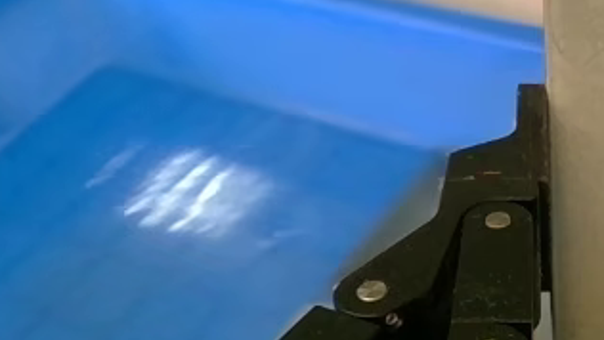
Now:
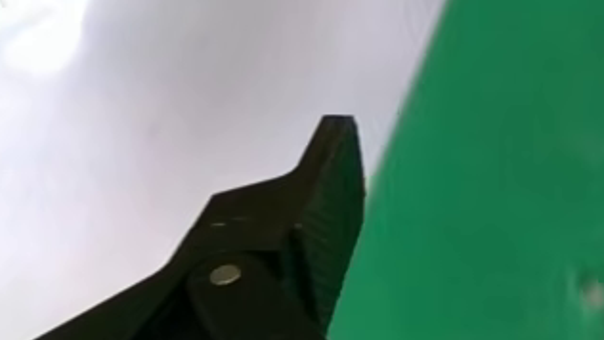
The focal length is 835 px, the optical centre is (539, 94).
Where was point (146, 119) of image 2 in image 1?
out of view
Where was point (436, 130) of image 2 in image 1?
out of view
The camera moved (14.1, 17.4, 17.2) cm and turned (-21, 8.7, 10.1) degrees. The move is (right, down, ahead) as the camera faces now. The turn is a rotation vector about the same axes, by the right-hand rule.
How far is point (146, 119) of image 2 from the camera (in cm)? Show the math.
Match in image 1: out of view, so can't triangulate
Depth ≈ 42.0 cm
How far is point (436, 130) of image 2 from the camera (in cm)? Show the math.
Match in image 1: out of view, so can't triangulate
Depth ≈ 27.0 cm
